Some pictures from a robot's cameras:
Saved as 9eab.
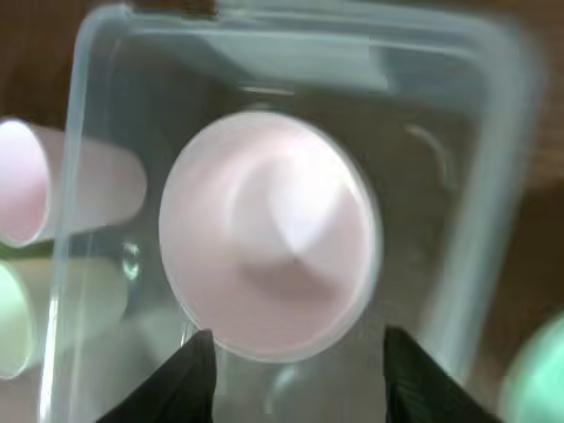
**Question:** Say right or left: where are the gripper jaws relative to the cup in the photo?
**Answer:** Right.

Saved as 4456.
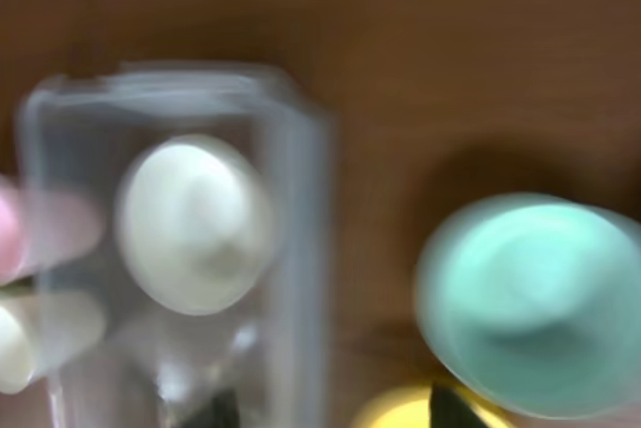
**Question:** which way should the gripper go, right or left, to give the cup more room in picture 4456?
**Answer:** Right.

